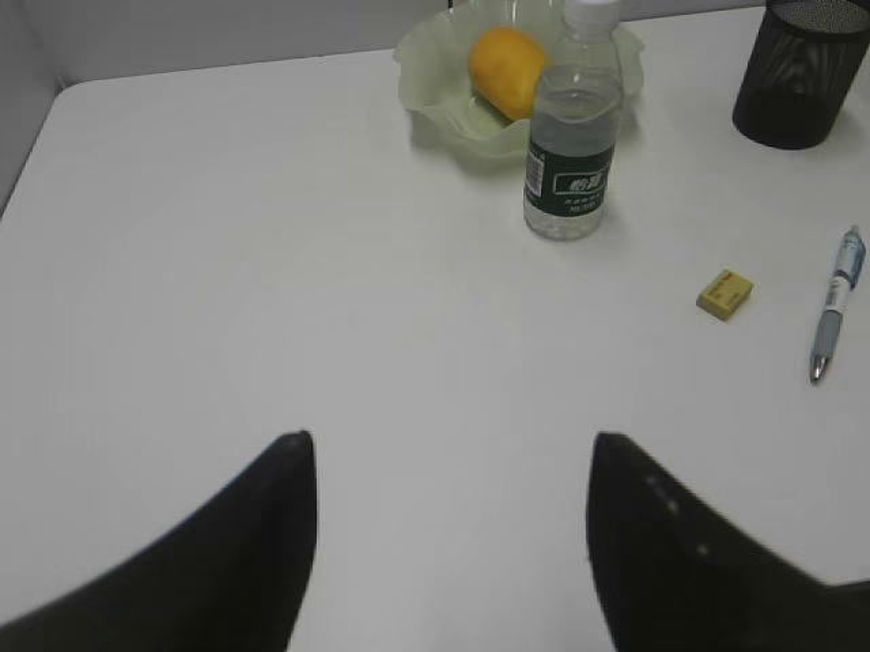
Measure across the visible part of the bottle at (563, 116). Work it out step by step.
Real size ≈ 5.5 cm
Edge pixels: (533, 111), (617, 125)
Size in the image = √((617 − 533)² + (125 − 111)²) = 85 px
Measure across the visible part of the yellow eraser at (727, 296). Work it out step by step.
Real size ≈ 2.2 cm
Edge pixels: (712, 282), (738, 306)
Size in the image = √((738 − 712)² + (306 − 282)²) = 35 px
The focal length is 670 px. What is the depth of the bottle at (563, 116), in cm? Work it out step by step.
Distance from the camera = focal length × real size / size in the image = 670 × 5.5 / 85 = 43.4 cm
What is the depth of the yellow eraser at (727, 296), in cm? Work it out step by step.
Distance from the camera = focal length × real size / size in the image = 670 × 2.2 / 35 = 42.1 cm
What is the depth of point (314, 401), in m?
0.415
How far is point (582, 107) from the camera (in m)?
0.416
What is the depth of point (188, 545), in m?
0.081
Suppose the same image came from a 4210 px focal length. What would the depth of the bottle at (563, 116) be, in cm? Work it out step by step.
Distance from the camera = focal length × real size / size in the image = 4210 × 5.5 / 85 = 272.4 cm
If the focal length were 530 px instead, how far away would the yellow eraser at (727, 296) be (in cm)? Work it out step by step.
Distance from the camera = focal length × real size / size in the image = 530 × 2.2 / 35 = 33.3 cm
